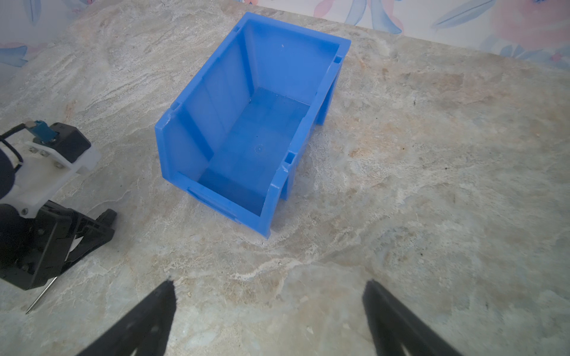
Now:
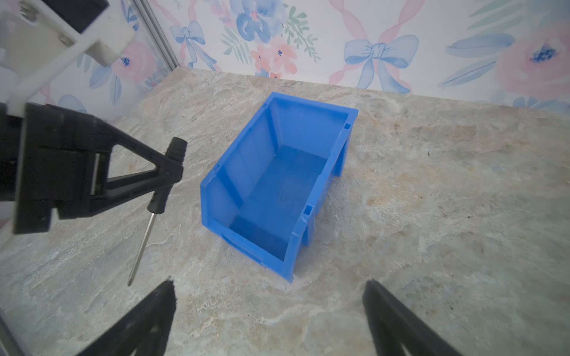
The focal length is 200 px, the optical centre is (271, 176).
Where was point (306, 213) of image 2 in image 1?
[288, 161]
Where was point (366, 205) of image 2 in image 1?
[348, 156]
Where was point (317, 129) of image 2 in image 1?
[300, 67]
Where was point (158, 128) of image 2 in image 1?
[101, 61]
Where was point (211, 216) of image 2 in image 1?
[174, 167]
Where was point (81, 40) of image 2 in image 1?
out of view
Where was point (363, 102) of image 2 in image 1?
[351, 41]
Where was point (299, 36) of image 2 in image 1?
out of view
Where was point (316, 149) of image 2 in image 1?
[298, 93]
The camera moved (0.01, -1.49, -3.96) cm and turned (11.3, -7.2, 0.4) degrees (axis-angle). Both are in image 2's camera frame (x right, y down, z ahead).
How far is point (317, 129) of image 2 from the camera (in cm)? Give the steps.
Same point in image 1: (300, 67)
Lens distortion: small, but non-square pixels can throw off triangulation
Depth by eye ≈ 35.4 cm
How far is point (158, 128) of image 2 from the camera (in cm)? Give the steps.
Same point in image 1: (101, 61)
Lens distortion: small, but non-square pixels can throw off triangulation
Depth by eye ≈ 55.4 cm
